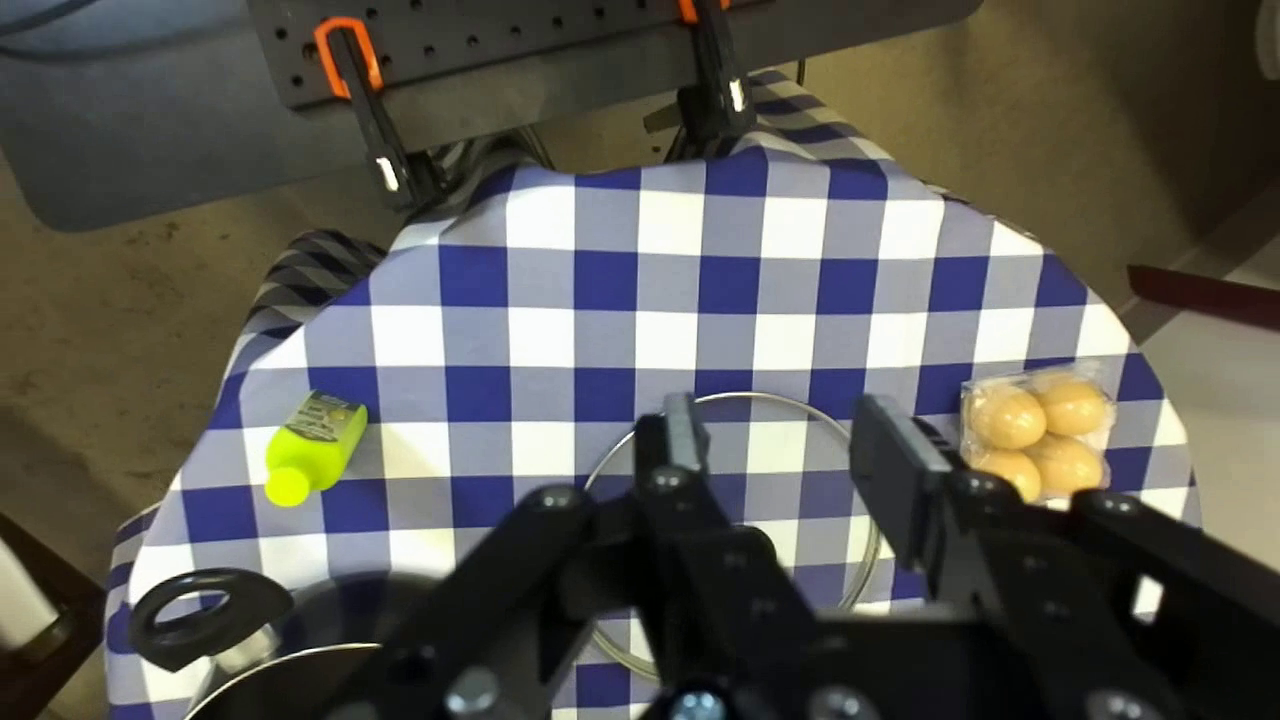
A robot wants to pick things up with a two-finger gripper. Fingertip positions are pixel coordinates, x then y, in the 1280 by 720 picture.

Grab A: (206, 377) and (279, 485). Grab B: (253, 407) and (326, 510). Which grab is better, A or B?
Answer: B

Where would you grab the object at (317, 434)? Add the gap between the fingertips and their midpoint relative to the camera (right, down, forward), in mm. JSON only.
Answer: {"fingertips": [[258, 426], [354, 484]], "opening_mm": 63, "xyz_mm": [-198, 56, 436]}

